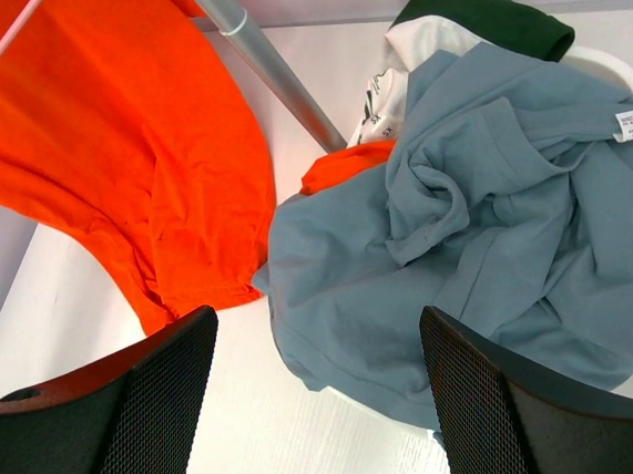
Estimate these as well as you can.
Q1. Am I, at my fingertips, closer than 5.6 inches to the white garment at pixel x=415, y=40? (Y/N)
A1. N

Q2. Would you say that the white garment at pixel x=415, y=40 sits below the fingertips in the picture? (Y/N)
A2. N

